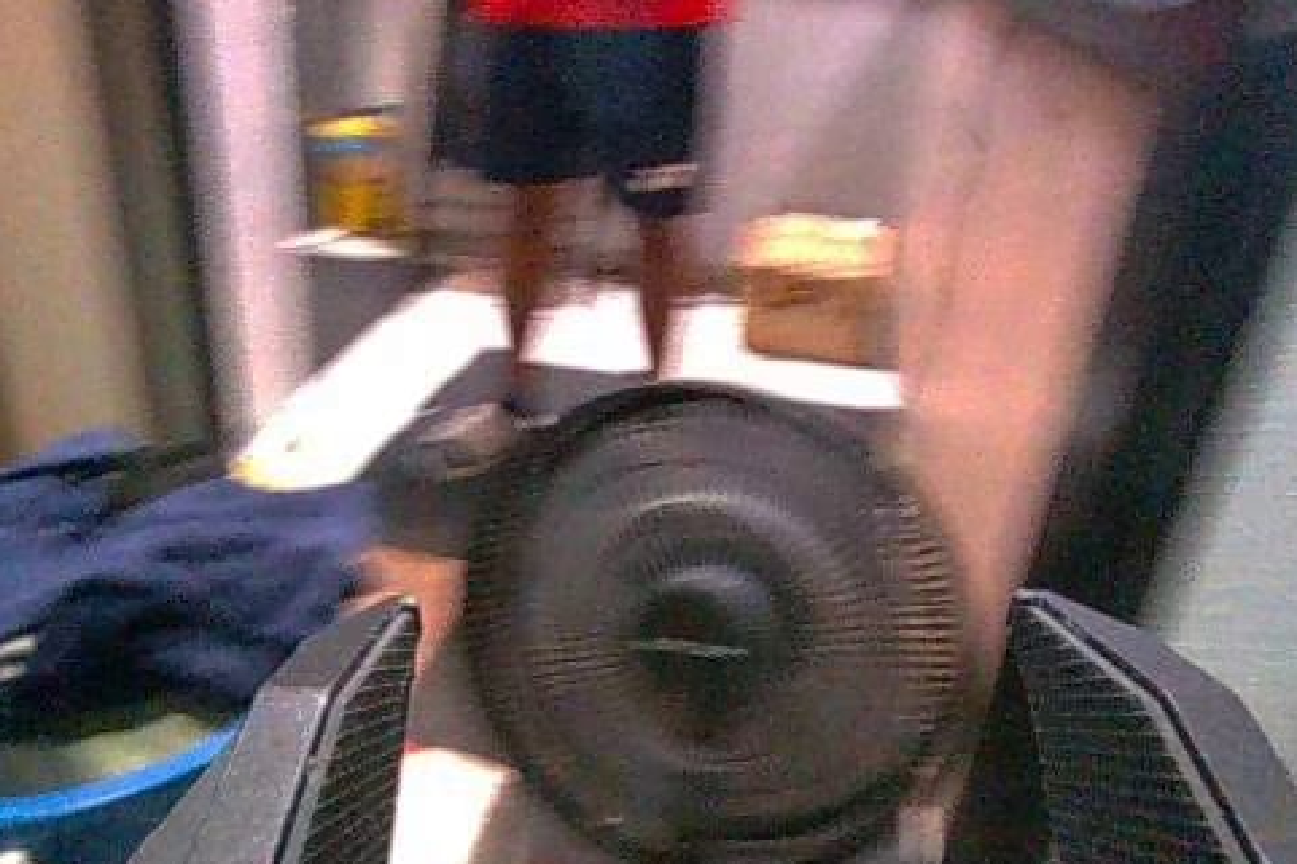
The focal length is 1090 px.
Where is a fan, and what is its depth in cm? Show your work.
Pixel: (719, 655)
Edges: (520, 764), (943, 756)
Size in pixels = sqrt((943 - 520)^2 + (764 - 756)^2) = 423 px
Real size ≈ 28.7 cm
Distance from the camera = focal length * real size / size in pixels = 1090 * 28.7 / 423 = 74.0 cm
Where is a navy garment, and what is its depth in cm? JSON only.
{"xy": [195, 588], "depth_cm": 61.6}
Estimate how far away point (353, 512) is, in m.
0.70
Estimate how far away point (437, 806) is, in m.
0.94
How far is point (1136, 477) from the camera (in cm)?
48.2
